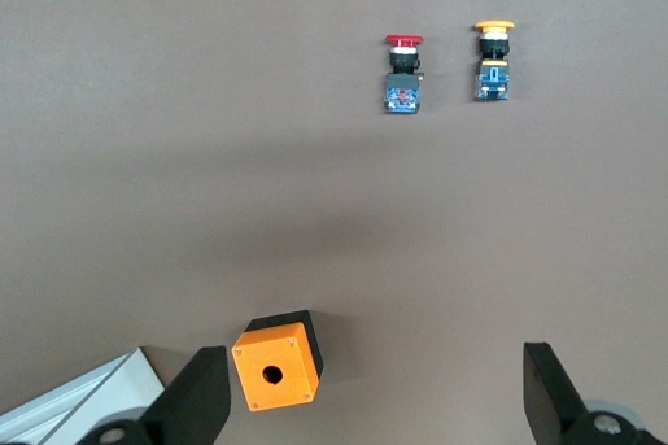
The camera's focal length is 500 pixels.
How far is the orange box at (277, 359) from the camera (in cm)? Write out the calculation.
Physical size ≈ 9.6 cm
Edges: (270, 316), (285, 404)
Apparent size = √((285 - 270)² + (404 - 316)²) = 89 px
Distance from the camera = focal length × physical size / apparent size = 500 × 9.6 / 89 = 53.9 cm
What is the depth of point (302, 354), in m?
0.53
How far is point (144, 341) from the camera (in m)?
0.60
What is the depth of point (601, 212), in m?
0.55
